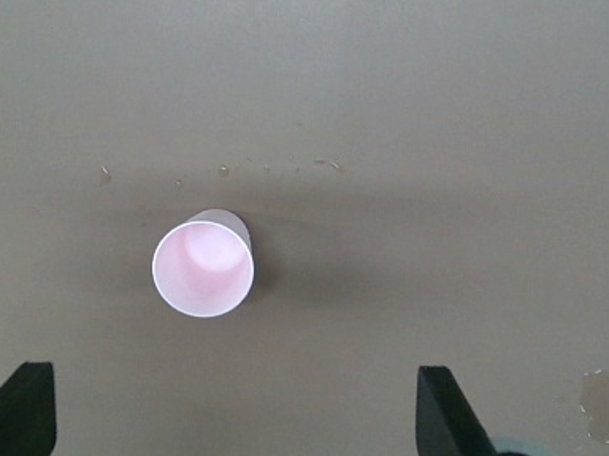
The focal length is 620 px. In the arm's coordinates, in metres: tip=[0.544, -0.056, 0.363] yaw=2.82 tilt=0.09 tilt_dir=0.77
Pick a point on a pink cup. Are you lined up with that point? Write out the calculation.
Pink cup: at (203, 265)
Where the gripper would land: (283, 148)
Offset right in the picture ≈ -0.071 m
Offset up in the picture ≈ -0.102 m
Picture right, in the arm's axes = (cos(yaw), sin(yaw)) = (cos(2.82), sin(2.82)) = (-0.949, 0.316)
Picture up, in the arm's axes = (-sin(yaw), cos(yaw)) = (-0.316, -0.949)
Move = offset right × picture right + offset up × picture up = -0.071 × (-0.949, 0.316) + (-0.102) × (-0.316, -0.949) = (0.100, 0.074) m
Goal = tip + move = (0.544, -0.056) + (0.100, 0.074) = (0.644, 0.018) m
Length of the move = √(0.100² + 0.074²) = 0.124 m
Lined up (within 0.02 m)? 0.124 ≥ 0.02, so no
